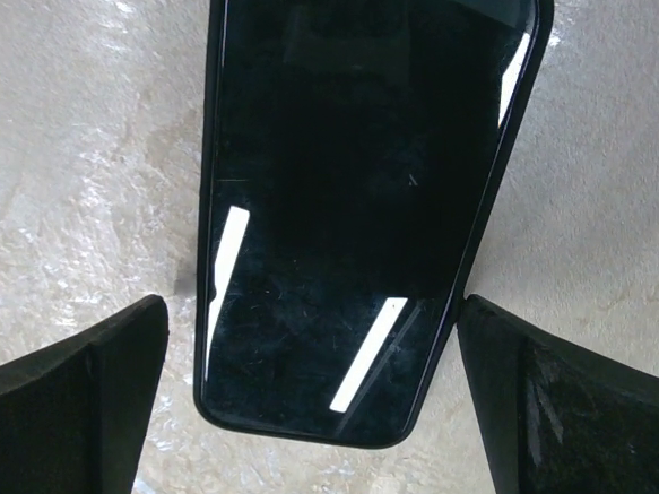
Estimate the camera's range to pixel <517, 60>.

Close to 4.5 inches.

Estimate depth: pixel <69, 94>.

Approximately 5.0 inches.

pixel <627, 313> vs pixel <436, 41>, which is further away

Pixel <627, 313>, by depth.

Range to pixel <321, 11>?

Its depth is about 4.3 inches.

